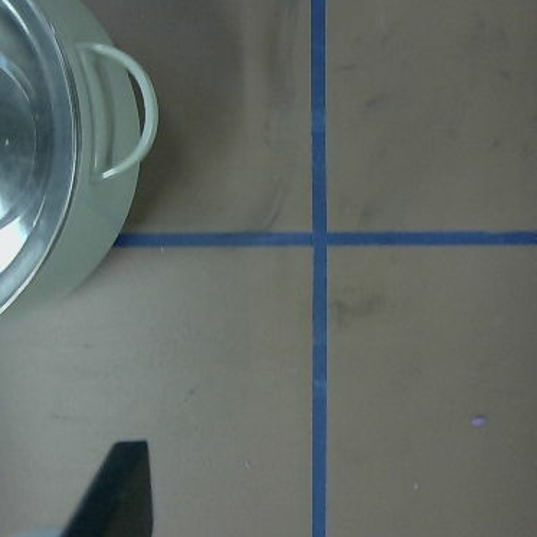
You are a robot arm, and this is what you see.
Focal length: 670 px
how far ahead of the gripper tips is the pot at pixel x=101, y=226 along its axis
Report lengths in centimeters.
Still 23.6 cm.
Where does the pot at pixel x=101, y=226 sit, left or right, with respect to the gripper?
The answer is left.
